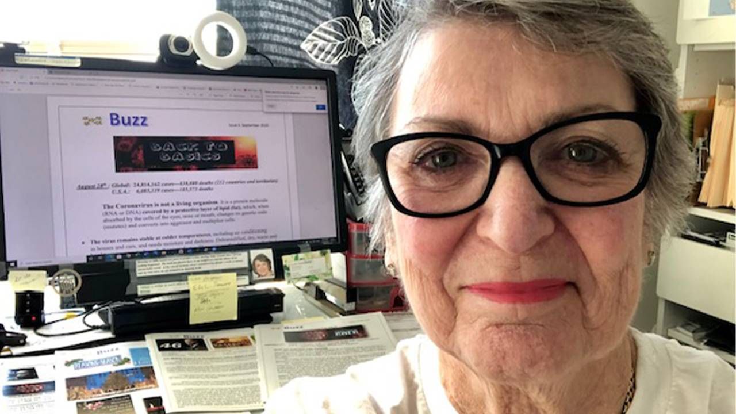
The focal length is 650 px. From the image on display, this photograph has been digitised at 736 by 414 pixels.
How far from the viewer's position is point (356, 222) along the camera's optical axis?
148 cm

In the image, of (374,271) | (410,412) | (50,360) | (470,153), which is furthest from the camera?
(374,271)

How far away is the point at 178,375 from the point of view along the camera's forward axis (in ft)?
3.57

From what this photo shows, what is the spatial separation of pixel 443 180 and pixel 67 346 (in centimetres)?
84

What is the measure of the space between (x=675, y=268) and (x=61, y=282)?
5.96 feet

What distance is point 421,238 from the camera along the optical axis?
73cm

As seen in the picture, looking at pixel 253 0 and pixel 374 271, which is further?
pixel 253 0

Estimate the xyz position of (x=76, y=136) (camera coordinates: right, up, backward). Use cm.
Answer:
(-54, 13, -120)

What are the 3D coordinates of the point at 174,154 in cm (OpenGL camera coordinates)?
(-38, 10, -127)

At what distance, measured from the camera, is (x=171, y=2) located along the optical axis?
188 cm

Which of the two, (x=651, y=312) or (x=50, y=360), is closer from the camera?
(x=50, y=360)

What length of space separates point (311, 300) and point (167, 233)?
0.41 metres

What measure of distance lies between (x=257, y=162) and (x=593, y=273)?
0.82 metres

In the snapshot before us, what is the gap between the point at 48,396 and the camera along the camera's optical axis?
3.31ft

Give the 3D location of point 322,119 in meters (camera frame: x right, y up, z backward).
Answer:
(-0.10, 0.19, -1.41)

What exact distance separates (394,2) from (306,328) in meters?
0.69

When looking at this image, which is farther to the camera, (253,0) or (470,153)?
(253,0)

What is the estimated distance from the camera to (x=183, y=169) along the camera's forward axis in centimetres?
128

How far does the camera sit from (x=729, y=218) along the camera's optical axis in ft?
6.32

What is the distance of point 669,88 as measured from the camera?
789 mm

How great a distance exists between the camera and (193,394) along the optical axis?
1035 mm

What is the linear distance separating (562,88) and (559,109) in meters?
0.02

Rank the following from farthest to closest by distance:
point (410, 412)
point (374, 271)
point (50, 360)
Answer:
point (374, 271), point (50, 360), point (410, 412)
